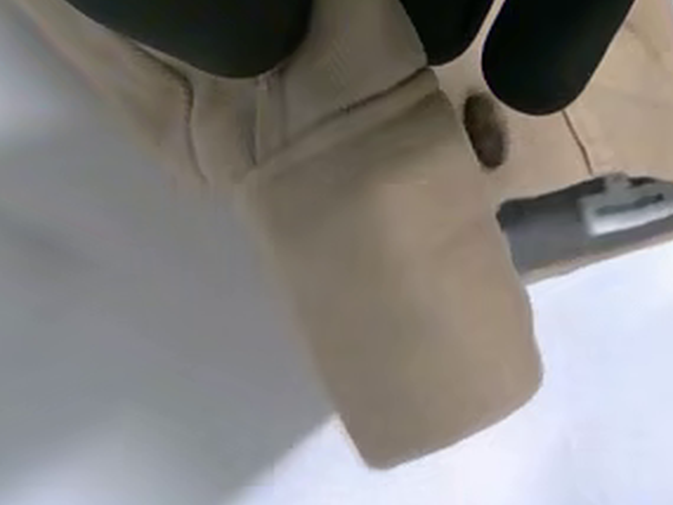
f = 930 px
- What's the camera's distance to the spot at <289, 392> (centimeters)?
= 25.6
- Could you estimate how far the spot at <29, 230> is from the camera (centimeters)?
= 22.6
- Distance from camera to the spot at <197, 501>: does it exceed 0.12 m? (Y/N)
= Y.
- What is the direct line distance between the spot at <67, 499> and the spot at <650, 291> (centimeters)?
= 26.7
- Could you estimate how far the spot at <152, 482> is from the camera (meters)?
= 0.224
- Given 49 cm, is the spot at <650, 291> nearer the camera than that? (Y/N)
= Y.
